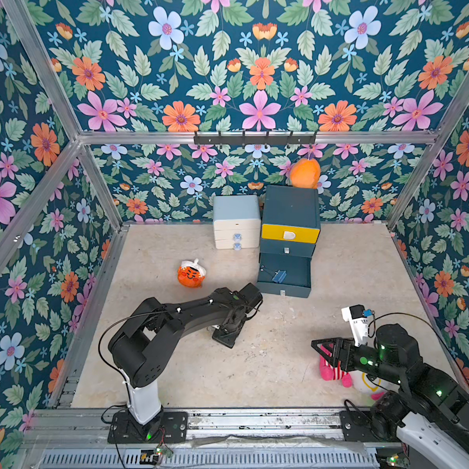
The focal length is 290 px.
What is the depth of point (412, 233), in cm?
113.0
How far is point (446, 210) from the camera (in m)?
0.94
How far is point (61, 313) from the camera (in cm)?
90.8
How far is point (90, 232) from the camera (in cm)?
108.3
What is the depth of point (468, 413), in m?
0.49
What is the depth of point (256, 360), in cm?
87.0
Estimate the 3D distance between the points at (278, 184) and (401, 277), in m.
0.58
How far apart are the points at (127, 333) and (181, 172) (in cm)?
73.0
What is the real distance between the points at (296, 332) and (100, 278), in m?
0.77
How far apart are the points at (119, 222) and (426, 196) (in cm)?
122.9
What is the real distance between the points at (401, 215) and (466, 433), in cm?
89.7
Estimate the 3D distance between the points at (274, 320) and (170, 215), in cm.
63.6
